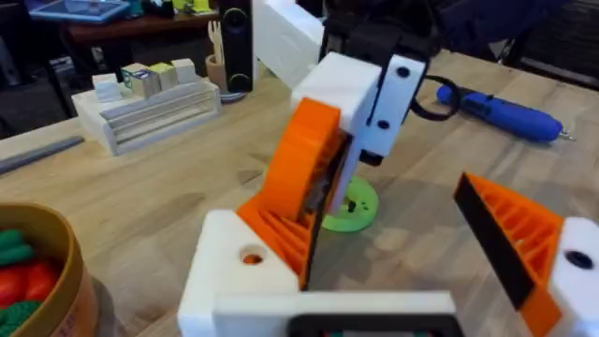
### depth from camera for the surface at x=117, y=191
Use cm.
41.9cm

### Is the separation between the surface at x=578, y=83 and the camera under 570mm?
no

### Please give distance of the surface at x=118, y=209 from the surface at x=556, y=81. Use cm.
91.1cm

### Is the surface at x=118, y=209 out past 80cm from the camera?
no

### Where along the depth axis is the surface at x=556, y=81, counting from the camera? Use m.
0.769m

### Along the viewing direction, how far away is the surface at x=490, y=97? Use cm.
58.6cm

